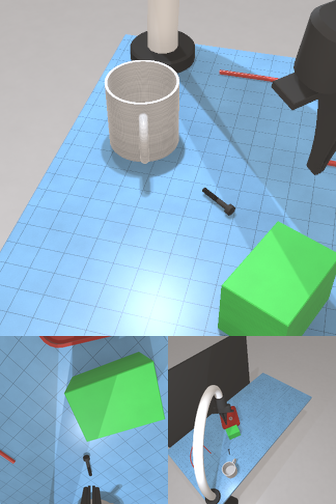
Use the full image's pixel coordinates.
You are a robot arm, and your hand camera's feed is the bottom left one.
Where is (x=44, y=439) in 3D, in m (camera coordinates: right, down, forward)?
(-0.066, 0.032, 0.288)

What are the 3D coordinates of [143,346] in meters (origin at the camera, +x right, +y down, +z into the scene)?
(0.074, -0.091, 0.210)

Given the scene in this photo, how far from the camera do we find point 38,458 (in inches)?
12.15

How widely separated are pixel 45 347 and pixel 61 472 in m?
0.214

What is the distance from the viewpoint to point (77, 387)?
177mm

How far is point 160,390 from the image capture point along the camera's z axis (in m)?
0.235

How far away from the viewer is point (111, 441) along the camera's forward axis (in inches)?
11.06

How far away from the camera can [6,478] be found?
339 millimetres

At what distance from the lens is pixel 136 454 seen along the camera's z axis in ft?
0.952

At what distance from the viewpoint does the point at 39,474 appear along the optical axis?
328 millimetres

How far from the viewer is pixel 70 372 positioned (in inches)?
9.15

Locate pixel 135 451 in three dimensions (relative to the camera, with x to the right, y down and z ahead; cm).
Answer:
(8.7, 5.3, 28.7)

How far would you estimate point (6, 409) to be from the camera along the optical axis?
26.6cm

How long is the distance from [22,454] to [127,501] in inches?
8.90
